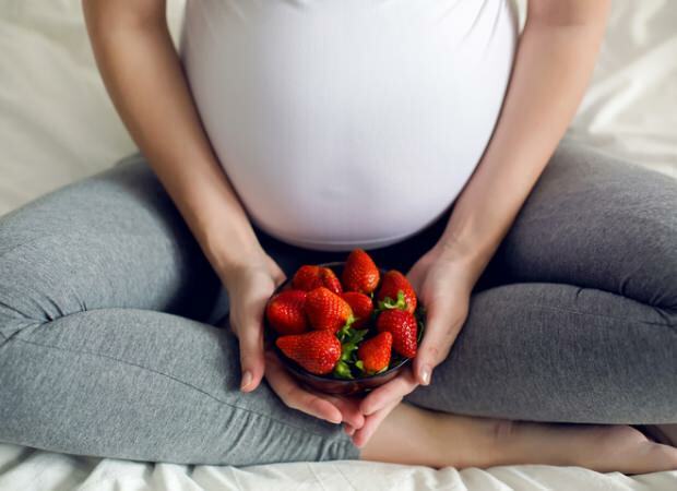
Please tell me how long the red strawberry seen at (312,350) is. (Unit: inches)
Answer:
1.9
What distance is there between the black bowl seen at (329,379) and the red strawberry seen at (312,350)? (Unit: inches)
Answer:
1.1
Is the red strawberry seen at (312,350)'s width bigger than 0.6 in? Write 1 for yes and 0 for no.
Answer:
1
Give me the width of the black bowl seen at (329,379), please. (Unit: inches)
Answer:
4.2
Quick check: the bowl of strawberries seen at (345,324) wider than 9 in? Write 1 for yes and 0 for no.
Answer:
0
